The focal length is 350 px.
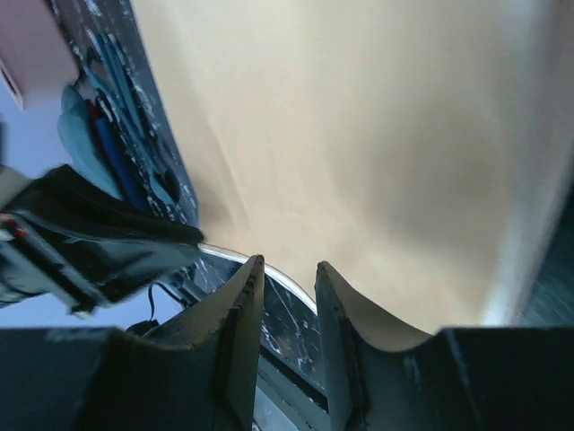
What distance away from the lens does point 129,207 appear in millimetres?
275

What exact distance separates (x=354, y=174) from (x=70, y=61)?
49.8 cm

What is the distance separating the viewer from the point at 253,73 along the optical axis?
18.1 centimetres

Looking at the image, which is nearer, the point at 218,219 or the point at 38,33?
the point at 218,219

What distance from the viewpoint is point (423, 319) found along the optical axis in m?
0.171

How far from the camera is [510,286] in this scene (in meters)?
0.128

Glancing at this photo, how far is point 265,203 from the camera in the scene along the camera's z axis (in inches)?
9.45

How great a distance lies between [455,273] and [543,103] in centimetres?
7.3

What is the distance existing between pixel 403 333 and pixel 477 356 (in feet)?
0.133

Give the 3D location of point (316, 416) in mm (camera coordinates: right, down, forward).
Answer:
(29, 222, 394)

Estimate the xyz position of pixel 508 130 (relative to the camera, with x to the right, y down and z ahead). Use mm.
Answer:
(64, -26, 103)

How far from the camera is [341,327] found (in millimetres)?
78

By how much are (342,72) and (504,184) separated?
0.234ft

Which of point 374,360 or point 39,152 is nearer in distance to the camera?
point 374,360

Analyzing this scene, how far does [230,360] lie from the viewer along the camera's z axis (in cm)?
7.0

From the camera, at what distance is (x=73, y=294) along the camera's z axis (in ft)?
0.838

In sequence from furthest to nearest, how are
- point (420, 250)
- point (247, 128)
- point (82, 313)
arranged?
point (82, 313) > point (247, 128) > point (420, 250)

